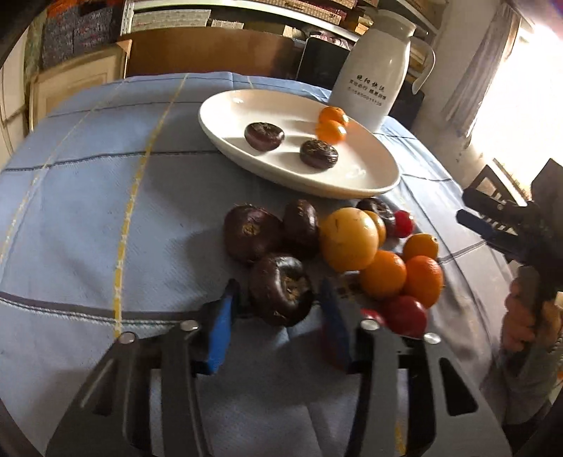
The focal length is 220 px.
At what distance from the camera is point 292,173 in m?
0.15

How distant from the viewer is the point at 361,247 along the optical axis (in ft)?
0.42

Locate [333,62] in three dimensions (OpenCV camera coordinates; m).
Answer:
(0.295, -0.911, 0.875)

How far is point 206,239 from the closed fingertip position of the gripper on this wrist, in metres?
0.06

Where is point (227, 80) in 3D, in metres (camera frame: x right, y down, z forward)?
(-0.117, -0.346, 0.399)

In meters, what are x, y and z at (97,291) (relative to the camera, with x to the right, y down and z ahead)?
(-0.116, 0.038, 0.098)

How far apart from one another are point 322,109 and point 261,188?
233 millimetres

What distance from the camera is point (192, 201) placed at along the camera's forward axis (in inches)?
6.47

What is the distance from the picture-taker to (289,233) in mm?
135

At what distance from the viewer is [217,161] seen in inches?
7.99

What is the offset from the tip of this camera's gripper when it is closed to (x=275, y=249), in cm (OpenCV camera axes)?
(-0.2, -2.4, 0.5)

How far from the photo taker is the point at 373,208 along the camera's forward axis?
190 millimetres

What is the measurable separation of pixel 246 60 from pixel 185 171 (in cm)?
102.3

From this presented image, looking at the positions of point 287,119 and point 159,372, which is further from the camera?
point 287,119

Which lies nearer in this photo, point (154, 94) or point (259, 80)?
point (154, 94)

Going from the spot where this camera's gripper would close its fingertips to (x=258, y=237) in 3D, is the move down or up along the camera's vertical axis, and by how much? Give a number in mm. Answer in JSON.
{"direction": "up", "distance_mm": 31}

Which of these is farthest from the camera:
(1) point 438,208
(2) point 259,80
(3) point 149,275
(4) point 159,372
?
(2) point 259,80

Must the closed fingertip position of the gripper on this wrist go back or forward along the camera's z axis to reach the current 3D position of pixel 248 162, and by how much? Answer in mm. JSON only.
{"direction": "forward", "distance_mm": 30}

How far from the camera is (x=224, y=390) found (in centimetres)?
9.0

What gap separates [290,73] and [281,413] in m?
1.27

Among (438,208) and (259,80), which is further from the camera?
(259,80)

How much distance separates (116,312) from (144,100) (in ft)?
1.16

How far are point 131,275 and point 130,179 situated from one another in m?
0.10

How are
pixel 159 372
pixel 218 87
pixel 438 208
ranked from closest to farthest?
pixel 159 372 → pixel 438 208 → pixel 218 87

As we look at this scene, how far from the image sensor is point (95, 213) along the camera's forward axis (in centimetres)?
13.0

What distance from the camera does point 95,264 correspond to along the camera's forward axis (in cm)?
10.8

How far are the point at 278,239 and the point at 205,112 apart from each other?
0.17m
